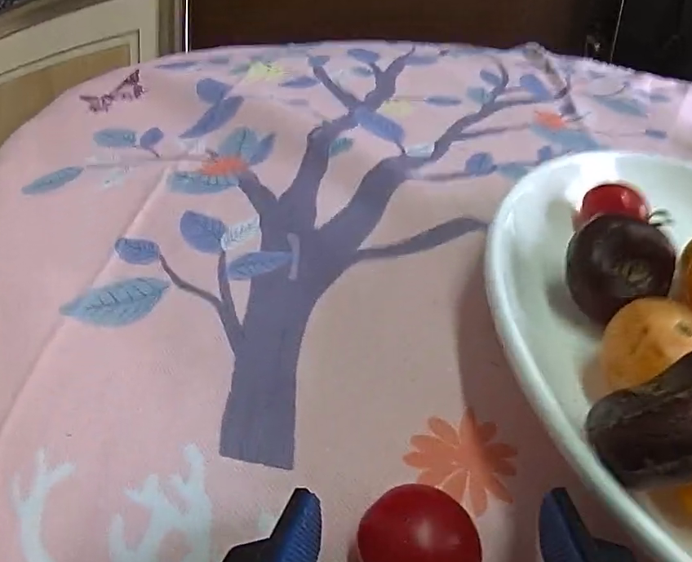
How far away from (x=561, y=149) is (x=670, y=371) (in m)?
0.238

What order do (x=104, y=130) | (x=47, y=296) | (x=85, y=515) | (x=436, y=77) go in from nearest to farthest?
1. (x=85, y=515)
2. (x=47, y=296)
3. (x=104, y=130)
4. (x=436, y=77)

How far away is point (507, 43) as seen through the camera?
947 millimetres

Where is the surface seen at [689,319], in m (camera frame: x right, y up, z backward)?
(0.105, -0.008, -0.128)

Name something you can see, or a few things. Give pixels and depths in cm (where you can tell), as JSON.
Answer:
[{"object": "white plate", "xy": [519, 297]}, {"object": "wrinkled dark purple fruit", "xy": [674, 423], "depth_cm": 8.3}]

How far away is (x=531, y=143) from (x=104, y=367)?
0.274 metres

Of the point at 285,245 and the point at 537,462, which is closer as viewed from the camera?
the point at 537,462

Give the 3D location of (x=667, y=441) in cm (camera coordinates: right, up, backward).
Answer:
(6.5, -3.1, -8.3)

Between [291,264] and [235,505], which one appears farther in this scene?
[291,264]

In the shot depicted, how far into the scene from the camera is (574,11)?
2.928ft

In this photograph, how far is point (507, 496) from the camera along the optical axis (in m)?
0.126

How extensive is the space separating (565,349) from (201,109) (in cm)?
28.8

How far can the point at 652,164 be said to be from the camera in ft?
0.736

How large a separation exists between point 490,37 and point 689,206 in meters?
0.871

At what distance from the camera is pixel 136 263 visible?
20.7 centimetres

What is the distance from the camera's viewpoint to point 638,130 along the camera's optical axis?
13.24 inches

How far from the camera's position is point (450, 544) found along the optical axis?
99 millimetres

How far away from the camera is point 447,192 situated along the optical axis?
0.799ft
